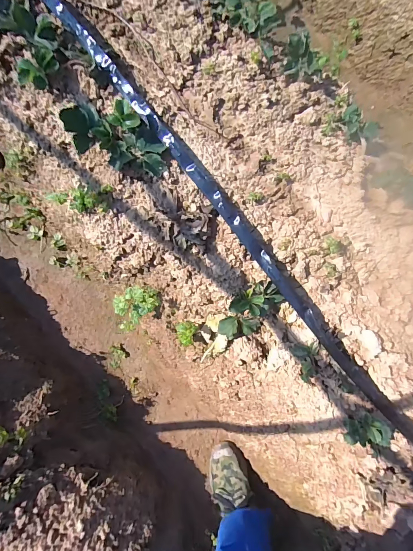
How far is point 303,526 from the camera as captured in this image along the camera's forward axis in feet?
2.741

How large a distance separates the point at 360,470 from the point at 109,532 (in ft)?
1.720

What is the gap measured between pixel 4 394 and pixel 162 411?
1.263 ft

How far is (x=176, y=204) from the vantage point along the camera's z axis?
0.630m

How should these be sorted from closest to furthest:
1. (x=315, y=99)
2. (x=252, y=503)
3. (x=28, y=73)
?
(x=28, y=73) < (x=315, y=99) < (x=252, y=503)

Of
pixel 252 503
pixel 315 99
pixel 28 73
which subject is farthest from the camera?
pixel 252 503

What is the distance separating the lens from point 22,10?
1.919 feet

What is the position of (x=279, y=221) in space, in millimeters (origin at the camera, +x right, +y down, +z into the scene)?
(148, -110, 658)

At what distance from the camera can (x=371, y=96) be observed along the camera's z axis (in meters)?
0.988

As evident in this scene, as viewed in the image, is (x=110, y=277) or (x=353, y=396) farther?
(x=110, y=277)

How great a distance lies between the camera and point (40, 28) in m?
0.607

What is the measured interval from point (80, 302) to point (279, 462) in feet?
2.087

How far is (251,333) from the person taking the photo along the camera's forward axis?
2.201 feet

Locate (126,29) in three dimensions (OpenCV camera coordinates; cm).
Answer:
(-16.8, -51.7, 68.2)

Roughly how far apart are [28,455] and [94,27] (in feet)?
2.903

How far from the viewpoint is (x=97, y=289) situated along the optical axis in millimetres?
886

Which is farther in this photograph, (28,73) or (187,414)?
(187,414)

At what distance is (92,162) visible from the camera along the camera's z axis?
2.122ft

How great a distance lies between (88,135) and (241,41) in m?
0.401

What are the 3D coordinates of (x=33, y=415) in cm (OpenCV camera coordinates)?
(-36.1, 29.2, 68.0)

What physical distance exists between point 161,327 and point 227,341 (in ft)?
0.616

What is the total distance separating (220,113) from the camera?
65.2 centimetres

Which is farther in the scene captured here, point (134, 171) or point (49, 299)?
point (49, 299)
